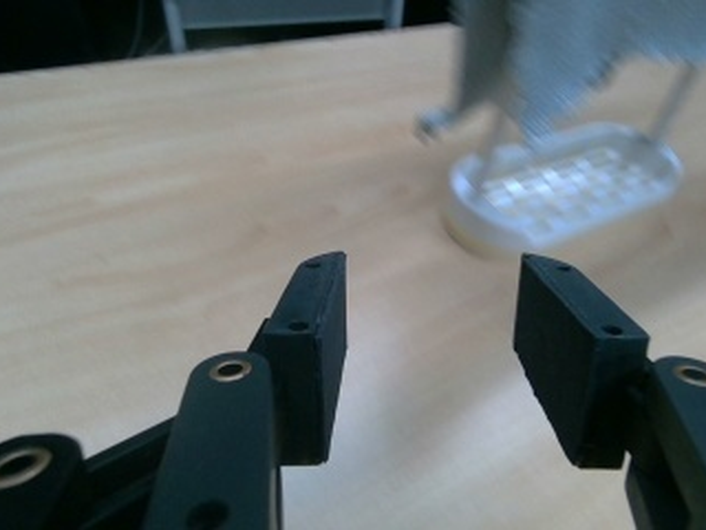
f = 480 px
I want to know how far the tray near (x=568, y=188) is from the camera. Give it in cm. 28.4 cm.
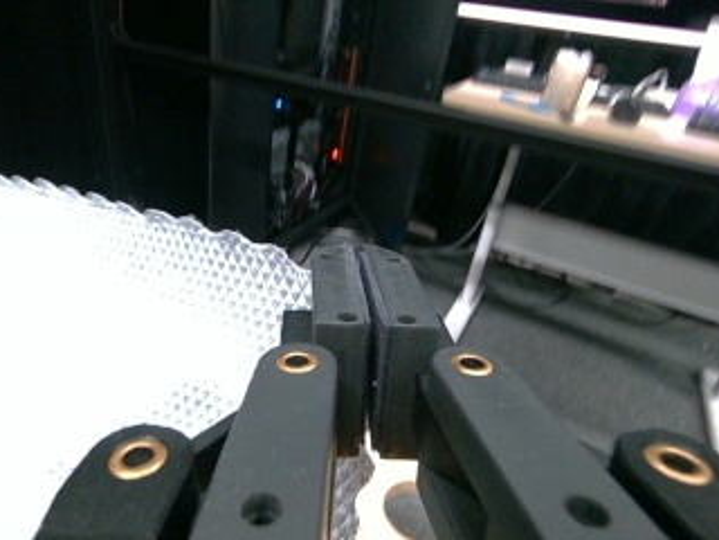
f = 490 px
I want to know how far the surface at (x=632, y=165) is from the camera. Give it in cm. 82.0 cm.
